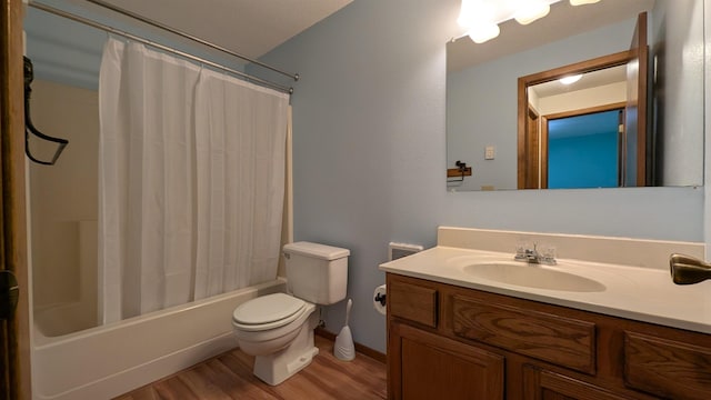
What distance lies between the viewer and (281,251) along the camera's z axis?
2.36m

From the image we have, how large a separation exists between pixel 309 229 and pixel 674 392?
1.93m

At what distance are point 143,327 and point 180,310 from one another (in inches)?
7.4

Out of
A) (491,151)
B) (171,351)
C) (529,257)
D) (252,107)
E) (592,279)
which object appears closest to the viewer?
(592,279)

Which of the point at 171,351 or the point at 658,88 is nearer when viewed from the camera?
the point at 658,88

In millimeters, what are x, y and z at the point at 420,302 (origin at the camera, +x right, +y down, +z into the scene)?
(237, 375, 1021)

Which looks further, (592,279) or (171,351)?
(171,351)

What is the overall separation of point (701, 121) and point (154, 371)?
2.70m

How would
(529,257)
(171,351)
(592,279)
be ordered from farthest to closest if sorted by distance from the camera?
1. (171,351)
2. (529,257)
3. (592,279)

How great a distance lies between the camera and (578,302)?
0.73m

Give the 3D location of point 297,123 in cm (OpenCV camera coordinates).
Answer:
(-48, -63, 230)

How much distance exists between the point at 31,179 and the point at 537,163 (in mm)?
2896

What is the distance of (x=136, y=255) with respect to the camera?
5.32 ft

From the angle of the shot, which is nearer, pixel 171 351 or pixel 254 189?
pixel 171 351

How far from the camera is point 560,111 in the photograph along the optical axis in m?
1.23

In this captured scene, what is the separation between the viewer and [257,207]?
2148mm

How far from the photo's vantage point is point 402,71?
166 centimetres

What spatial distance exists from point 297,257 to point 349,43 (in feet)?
4.92

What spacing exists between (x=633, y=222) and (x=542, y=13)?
971 millimetres

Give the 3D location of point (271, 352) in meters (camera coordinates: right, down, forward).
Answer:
(-0.45, 0.83, 1.51)

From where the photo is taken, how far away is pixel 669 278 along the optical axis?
927 millimetres

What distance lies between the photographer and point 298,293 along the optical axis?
1.89m

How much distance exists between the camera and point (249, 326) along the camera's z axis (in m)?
1.45
